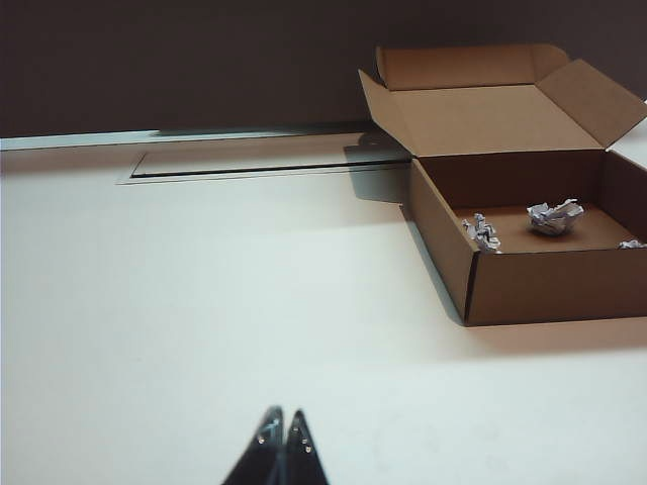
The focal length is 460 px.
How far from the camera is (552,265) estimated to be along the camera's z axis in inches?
12.22

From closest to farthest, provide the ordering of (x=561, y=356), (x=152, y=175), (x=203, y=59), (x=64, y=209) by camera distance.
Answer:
(x=561, y=356), (x=64, y=209), (x=152, y=175), (x=203, y=59)

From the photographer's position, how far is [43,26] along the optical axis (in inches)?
23.58

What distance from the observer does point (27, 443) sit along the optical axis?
10.32 inches

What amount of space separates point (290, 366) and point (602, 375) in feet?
0.656

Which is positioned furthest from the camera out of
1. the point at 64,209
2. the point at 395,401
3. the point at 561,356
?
the point at 64,209

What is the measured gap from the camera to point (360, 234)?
45.4cm

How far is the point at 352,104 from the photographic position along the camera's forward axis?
700 millimetres

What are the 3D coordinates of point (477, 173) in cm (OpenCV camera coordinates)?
(15.0, -7.3, 47.5)

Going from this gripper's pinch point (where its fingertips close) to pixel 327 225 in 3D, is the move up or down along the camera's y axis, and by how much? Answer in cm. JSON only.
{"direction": "up", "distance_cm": 5.6}

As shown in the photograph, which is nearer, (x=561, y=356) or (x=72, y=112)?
(x=561, y=356)

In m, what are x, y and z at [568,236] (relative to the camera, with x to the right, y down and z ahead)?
(0.224, -0.006, 0.436)

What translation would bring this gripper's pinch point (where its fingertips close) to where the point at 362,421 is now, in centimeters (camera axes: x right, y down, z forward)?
(2.7, 6.6, 17.3)

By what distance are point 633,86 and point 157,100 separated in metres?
0.734

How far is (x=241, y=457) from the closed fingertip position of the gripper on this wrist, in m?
0.179

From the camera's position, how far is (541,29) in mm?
667

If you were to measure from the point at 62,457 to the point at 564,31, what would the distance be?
772mm

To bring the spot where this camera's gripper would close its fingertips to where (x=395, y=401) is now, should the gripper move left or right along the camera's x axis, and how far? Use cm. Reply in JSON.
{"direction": "right", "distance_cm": 4.8}

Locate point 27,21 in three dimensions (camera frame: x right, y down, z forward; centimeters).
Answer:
(-39.5, -28.9, 59.3)

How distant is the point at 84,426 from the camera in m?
0.271

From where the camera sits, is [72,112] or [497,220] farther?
[72,112]

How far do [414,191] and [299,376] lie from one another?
0.238m

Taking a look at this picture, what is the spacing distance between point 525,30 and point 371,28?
22.5 cm

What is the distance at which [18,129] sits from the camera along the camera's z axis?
67.1 centimetres

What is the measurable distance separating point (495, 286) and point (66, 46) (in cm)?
62.8

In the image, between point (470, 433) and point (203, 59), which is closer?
point (470, 433)

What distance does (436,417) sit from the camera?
270mm
